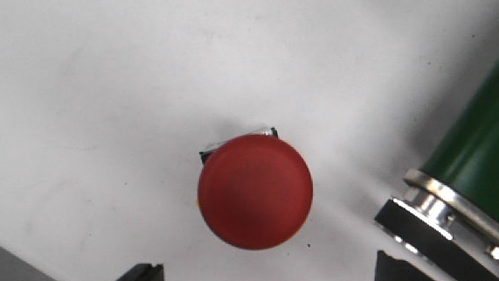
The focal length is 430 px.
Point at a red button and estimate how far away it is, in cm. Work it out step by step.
Location: (255, 184)
Opposite edges: (255, 134), (255, 249)
Apparent size = 249 - 134 = 115 px
Real size ≈ 3.8 cm
Depth = focal length × real size / apparent size = 430 × 3.8 / 115 = 14.2 cm
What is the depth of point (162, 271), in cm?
11.8
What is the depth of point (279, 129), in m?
0.212
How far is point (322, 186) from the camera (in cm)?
21.9
